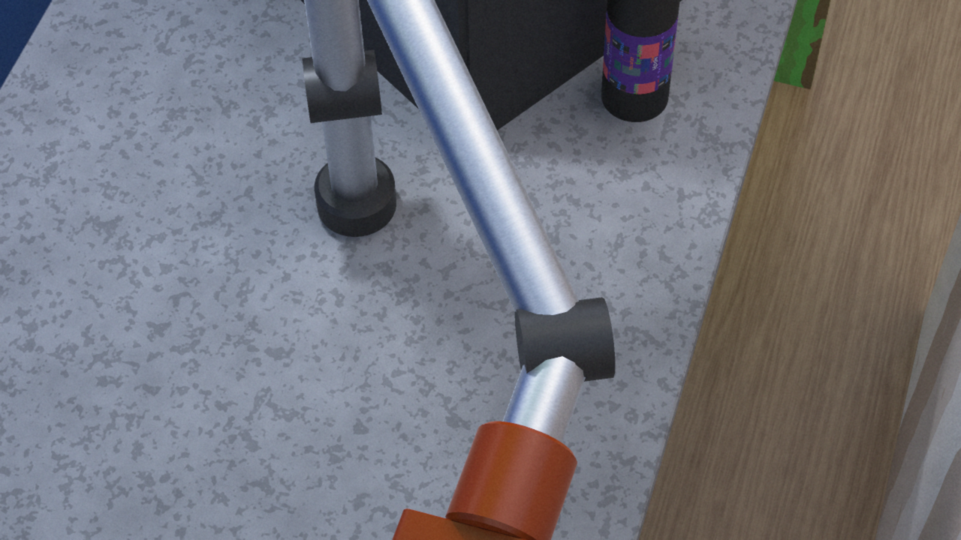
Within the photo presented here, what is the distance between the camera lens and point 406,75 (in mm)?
1166

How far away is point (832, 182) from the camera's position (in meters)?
2.45

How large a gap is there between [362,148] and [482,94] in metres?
0.13

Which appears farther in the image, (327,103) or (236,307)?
(236,307)

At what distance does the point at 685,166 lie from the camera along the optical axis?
1571 mm

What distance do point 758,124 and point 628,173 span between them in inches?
5.05

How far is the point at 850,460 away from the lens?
7.300 feet

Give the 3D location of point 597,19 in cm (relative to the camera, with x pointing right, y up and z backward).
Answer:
(10.2, 21.9, -158.7)

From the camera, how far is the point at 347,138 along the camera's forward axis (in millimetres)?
1439

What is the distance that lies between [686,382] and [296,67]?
84.3 cm

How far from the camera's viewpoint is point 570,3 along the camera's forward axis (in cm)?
153.6

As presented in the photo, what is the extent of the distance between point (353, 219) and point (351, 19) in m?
0.22

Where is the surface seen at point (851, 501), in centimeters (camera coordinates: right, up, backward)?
(44.8, -28.0, -219.5)

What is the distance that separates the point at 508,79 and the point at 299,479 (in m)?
0.39

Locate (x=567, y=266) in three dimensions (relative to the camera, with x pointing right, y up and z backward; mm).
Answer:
(72, 3, -1517)

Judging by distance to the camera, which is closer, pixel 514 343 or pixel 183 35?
pixel 514 343

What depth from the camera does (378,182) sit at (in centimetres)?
152.3

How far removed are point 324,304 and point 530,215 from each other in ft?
1.28

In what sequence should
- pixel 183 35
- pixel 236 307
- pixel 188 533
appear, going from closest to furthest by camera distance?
1. pixel 188 533
2. pixel 236 307
3. pixel 183 35

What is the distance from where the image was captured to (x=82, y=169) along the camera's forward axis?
1.58m

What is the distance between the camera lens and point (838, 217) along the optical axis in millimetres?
2422

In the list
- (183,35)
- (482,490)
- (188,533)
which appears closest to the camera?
(482,490)
